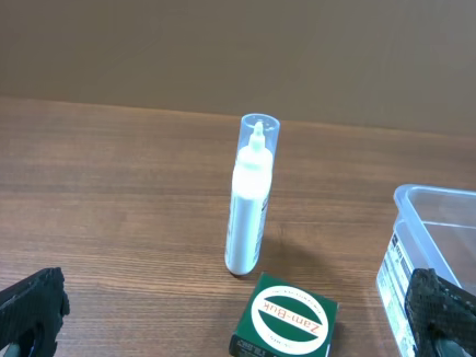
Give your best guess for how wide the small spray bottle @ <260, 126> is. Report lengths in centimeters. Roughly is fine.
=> About 3 cm
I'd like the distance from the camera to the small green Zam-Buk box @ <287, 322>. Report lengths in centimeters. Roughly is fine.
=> About 25 cm
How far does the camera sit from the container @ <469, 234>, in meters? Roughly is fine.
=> About 0.31 m
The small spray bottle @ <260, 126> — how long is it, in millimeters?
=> About 142 mm
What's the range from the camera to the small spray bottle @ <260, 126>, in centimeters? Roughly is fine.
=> About 27 cm
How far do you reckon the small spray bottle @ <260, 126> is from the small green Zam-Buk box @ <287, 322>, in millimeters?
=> About 144 mm
